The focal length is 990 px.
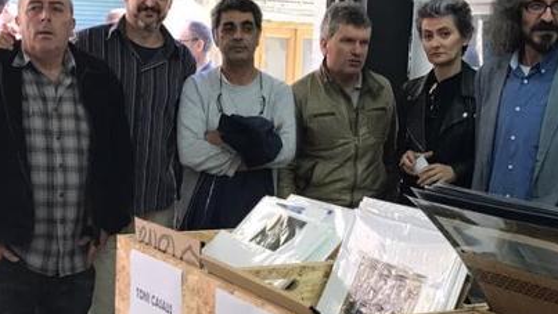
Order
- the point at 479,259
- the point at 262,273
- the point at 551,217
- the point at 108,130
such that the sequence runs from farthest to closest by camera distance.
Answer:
the point at 108,130
the point at 262,273
the point at 479,259
the point at 551,217

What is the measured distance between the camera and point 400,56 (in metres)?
3.75

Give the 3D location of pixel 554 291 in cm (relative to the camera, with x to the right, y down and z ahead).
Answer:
(41, 20, 144)

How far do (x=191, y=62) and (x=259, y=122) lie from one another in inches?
16.6

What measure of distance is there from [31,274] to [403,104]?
50.4 inches

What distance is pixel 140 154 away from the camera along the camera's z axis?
3.18 meters

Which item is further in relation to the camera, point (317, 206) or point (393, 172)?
point (393, 172)

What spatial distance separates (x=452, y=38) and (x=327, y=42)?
389 mm

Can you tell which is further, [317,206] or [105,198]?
[105,198]

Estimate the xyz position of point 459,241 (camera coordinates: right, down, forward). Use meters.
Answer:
(0.29, 0.13, 1.56)

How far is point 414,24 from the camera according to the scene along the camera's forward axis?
3.75 meters

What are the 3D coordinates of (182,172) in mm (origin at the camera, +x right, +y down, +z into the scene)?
(-318, 51, 3264)

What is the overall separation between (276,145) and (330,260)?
3.52 ft

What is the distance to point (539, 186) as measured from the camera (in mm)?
2637

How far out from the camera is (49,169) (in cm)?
285

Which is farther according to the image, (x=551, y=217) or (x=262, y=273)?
(x=262, y=273)

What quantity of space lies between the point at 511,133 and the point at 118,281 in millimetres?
1160

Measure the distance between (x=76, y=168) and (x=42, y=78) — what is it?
0.90 feet

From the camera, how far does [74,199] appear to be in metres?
2.89

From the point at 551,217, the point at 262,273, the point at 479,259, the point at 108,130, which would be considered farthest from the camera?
the point at 108,130

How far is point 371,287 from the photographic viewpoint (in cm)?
181

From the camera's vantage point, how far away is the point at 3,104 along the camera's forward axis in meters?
2.77

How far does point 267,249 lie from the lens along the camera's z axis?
6.70ft
